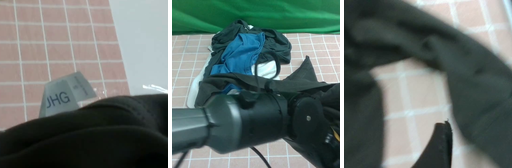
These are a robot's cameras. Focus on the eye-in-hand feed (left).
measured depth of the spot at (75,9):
58.8 centimetres.
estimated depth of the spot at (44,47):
53.2 centimetres.
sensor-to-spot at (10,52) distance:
50.9 centimetres.
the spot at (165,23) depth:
63.7 centimetres.
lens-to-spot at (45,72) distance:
51.3 centimetres.
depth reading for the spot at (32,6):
56.2 centimetres.
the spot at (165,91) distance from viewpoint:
56.8 centimetres.
